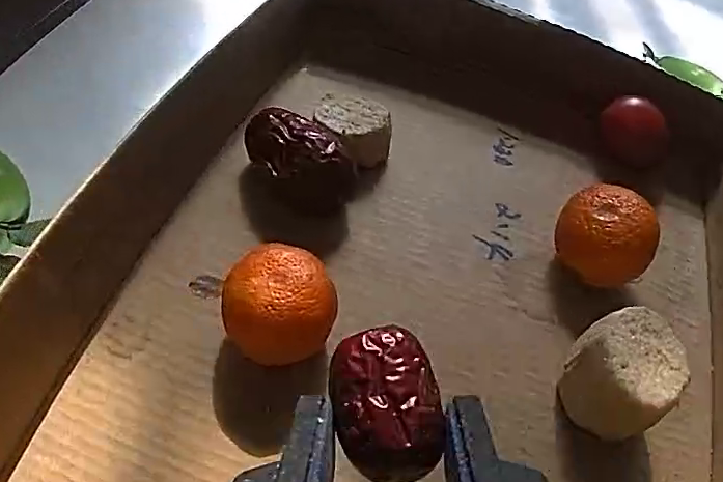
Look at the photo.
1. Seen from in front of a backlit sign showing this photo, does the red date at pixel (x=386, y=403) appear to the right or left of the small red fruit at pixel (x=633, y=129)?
left
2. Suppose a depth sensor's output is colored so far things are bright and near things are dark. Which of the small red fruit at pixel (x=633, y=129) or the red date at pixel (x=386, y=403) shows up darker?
the red date
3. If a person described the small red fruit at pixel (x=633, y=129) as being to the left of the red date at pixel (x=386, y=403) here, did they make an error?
yes
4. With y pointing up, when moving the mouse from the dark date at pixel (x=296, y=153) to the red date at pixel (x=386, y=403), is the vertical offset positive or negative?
negative
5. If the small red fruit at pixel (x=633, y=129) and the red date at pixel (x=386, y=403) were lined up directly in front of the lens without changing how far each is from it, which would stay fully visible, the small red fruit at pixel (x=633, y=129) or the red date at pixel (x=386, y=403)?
the red date
